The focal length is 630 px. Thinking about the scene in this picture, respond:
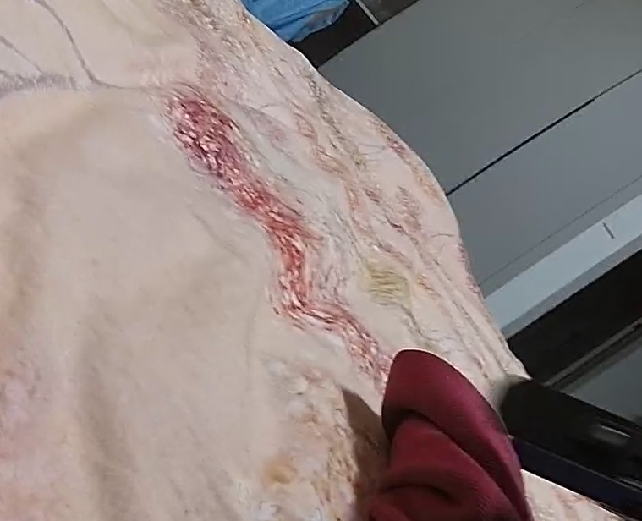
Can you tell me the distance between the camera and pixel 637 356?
3.97 meters

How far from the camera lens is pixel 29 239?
0.14 meters

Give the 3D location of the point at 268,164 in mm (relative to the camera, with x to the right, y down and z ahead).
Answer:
(-36, -65, 422)

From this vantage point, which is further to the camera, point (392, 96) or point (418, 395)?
point (392, 96)

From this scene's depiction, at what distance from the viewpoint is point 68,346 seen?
130 mm

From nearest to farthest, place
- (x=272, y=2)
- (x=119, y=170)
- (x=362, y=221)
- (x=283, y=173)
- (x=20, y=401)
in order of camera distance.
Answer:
(x=20, y=401)
(x=119, y=170)
(x=283, y=173)
(x=362, y=221)
(x=272, y=2)

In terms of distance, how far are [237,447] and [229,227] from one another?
0.452 feet

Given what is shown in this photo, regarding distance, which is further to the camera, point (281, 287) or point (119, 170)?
point (281, 287)

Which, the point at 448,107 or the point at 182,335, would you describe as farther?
the point at 448,107

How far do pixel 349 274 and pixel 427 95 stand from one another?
251.9 cm

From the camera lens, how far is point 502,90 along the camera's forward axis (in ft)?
8.95

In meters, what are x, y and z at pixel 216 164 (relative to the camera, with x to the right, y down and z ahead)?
(-0.057, -0.054, 0.340)

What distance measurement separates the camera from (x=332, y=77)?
9.373 feet

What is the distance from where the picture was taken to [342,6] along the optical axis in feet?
8.01

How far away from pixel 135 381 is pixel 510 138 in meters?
2.81

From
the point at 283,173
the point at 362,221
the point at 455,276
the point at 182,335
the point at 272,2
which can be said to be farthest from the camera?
the point at 272,2

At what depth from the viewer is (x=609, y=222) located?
2699mm

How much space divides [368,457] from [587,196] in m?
2.78

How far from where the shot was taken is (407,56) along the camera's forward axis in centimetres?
279.1

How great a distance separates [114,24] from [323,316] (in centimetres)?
20.2

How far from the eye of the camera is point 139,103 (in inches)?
11.35

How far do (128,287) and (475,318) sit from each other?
1.04m

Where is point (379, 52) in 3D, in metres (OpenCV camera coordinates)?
(0.234, -0.977, 2.812)
